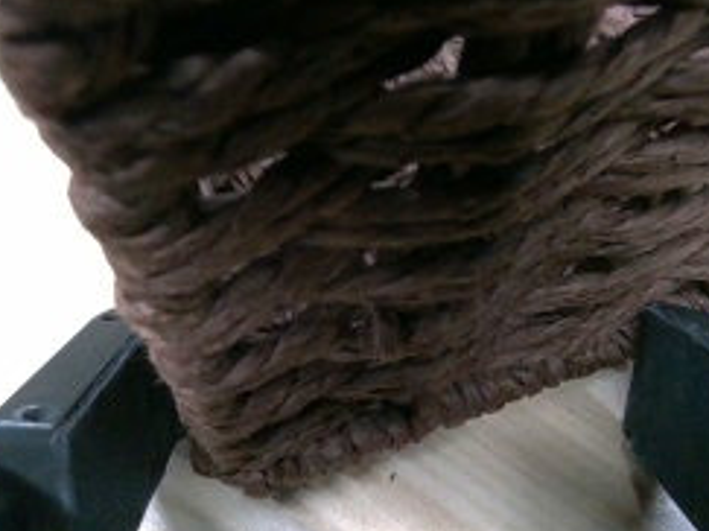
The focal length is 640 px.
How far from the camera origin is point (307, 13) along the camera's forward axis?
0.109 ft

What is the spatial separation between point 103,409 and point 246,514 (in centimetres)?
2.8

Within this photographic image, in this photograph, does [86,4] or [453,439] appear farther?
[453,439]

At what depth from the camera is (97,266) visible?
117 mm

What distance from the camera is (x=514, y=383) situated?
3.28 inches

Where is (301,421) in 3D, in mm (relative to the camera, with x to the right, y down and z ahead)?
(-6, 18, 71)

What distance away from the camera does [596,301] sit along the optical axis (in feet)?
0.25

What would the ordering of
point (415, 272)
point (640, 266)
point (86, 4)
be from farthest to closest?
point (640, 266) → point (415, 272) → point (86, 4)

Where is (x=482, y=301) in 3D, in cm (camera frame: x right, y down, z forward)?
(1.3, 0.4, 6.3)

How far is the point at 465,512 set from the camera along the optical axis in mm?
85

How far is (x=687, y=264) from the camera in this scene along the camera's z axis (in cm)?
7.9

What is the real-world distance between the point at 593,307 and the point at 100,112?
0.07 metres

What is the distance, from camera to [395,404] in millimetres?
79

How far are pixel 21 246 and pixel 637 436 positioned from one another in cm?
11.0

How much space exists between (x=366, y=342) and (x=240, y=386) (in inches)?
0.50

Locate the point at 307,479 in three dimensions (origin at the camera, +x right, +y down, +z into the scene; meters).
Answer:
(-0.006, 0.027, 0.079)

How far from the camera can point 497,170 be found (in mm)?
46

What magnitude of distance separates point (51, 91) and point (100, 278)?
91 millimetres

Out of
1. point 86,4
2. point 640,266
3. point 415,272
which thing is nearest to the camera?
point 86,4

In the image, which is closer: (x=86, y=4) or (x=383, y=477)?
(x=86, y=4)

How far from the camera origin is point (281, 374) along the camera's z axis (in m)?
0.06

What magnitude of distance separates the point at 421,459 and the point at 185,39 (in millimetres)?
69

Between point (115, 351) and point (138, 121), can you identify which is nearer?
point (138, 121)
